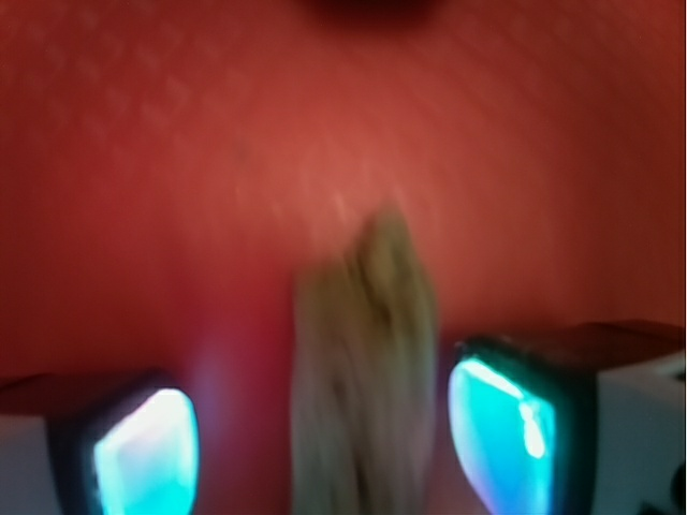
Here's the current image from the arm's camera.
What's the straight distance from point (127,187) over to point (176,366)? (in centimetres) Leave out the unit.
Answer:
4.2
depth from camera for point (633,104)
(in centimetres) Leave out the unit.
Answer:
8.5
Measure point (532,240) to point (42,348), straight line. (in centimetres) Leave out the unit.
Answer:
12.0
Can you tell how far point (127,187) is from the camera? (in centimetres) Leave out the unit.
Answer:
7.9
Checking: how far is point (157,296) from my camera right now? (in centimetres) Leave out the unit.
Answer:
8.0
Let me know whether point (355,191) is farther from the camera than 15 cm. True or false?
Answer:
False.
What depth does the camera see point (532,240) at? (in centimetres) Leave out the unit.
Answer:
8.3
